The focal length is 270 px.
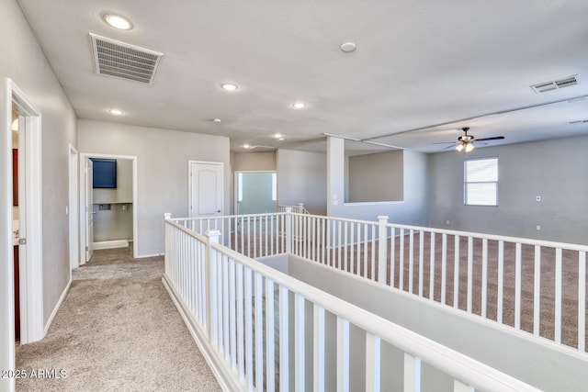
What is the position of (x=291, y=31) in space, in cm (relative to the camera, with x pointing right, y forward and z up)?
(-2, 220, 134)

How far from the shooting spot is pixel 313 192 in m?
9.00

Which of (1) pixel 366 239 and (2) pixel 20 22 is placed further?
(1) pixel 366 239

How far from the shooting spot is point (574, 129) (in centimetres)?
568

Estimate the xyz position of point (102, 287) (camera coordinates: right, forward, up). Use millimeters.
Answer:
(-2615, 3695, -1254)

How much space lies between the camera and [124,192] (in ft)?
21.3

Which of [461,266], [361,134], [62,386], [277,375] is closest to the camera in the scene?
[62,386]

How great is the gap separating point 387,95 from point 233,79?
202 cm

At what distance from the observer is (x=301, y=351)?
1.19m

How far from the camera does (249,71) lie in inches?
115

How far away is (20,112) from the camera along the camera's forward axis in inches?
88.0

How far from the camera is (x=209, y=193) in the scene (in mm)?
6094

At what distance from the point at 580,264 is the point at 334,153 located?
4756 mm

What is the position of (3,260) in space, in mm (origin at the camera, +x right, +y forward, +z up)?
(-1724, 1604, -381)

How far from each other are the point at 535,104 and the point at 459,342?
3.62 metres

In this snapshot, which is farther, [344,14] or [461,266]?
[461,266]

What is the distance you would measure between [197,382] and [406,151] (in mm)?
8041

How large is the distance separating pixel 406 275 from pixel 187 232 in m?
3.44

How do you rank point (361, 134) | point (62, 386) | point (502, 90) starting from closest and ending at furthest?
point (62, 386)
point (502, 90)
point (361, 134)

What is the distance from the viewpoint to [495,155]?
759cm

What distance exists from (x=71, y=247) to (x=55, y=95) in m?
2.43

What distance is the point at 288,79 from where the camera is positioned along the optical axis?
3146mm

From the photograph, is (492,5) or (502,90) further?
(502,90)
